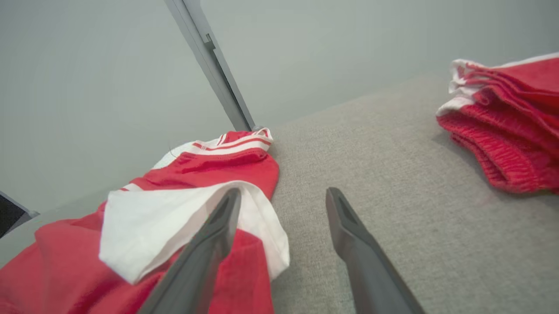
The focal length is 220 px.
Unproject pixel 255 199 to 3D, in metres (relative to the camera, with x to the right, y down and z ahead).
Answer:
(-0.014, 0.015, 0.126)

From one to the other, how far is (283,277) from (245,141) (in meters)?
0.14

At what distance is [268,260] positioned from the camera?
0.11m

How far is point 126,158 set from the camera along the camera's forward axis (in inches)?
28.55

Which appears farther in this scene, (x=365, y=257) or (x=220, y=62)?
(x=220, y=62)

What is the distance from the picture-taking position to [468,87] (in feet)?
0.52

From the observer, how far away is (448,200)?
0.14m

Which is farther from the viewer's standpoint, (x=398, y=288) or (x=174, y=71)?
(x=174, y=71)

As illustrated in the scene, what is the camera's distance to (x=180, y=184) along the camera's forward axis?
0.671 ft

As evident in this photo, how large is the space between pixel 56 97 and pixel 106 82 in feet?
0.55

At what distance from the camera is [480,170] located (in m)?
0.15

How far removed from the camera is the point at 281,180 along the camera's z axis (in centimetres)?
21.4

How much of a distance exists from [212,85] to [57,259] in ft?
1.82

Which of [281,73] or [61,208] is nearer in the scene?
[61,208]

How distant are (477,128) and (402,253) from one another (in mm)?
108

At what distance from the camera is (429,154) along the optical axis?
0.18 meters

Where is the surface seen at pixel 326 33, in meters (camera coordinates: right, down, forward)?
(0.117, -0.344, 0.519)

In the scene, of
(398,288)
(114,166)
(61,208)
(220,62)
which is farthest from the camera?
(114,166)

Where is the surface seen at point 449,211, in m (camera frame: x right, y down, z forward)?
(0.110, 0.024, 0.136)

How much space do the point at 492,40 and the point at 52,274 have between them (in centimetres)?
90.3

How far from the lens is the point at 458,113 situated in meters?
0.16

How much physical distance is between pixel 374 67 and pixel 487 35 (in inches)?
11.57

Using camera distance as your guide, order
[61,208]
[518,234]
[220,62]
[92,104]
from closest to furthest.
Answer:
[518,234]
[61,208]
[220,62]
[92,104]
